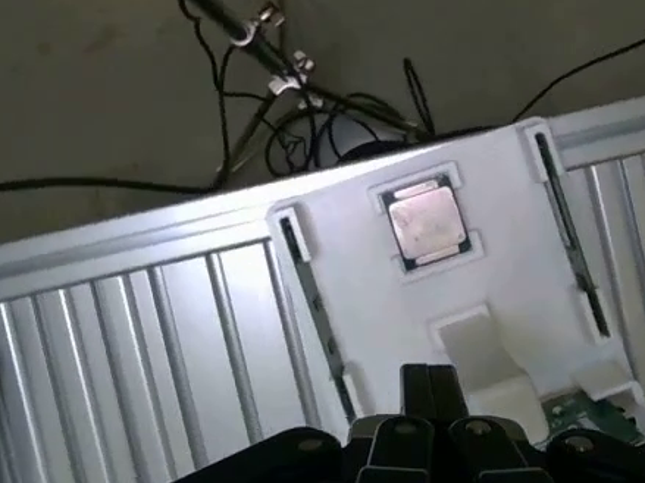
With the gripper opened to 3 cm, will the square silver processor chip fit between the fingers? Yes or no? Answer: No.
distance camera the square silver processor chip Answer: 36.6 cm.
